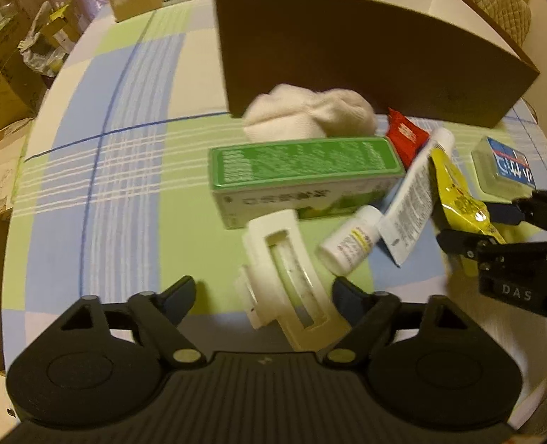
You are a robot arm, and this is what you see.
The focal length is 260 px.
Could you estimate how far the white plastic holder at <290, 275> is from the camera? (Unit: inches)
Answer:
~5.9 inches.
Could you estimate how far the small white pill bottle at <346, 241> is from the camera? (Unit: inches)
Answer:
~6.2 inches.
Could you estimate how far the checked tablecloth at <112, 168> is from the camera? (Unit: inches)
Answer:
~8.0 inches.
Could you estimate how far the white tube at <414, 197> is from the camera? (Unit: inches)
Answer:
~7.2 inches.
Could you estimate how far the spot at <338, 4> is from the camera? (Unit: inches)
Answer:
~4.9 inches.
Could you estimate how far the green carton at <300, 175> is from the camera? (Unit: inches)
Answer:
~5.6 inches.
